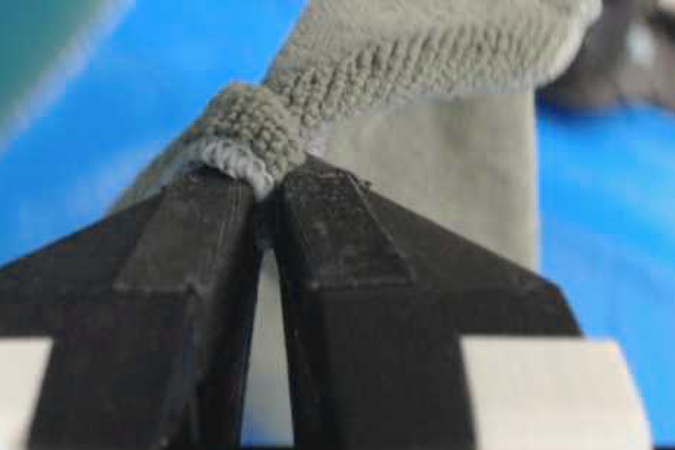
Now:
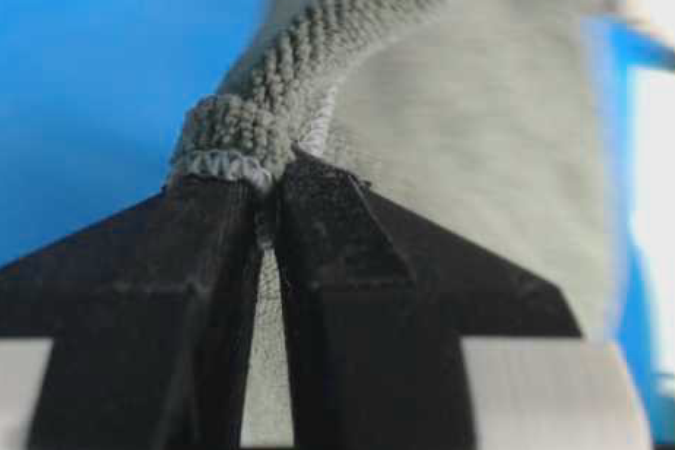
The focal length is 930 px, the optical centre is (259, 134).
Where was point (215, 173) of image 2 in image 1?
moved
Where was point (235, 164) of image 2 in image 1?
moved
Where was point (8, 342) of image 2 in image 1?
on the gripper
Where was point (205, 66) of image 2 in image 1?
hidden
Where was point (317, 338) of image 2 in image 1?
on the gripper
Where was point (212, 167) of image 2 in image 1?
moved
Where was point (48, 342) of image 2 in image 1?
on the gripper
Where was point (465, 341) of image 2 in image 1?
on the gripper
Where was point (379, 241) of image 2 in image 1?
on the gripper
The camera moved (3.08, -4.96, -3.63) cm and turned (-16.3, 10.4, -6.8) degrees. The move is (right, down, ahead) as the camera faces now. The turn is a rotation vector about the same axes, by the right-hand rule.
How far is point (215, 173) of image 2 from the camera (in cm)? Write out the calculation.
In image 1: it moved, so can't triangulate
Estimated depth: about 13.0 cm
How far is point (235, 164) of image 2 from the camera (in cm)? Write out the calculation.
In image 1: it moved, so can't triangulate
Estimated depth: about 13.2 cm
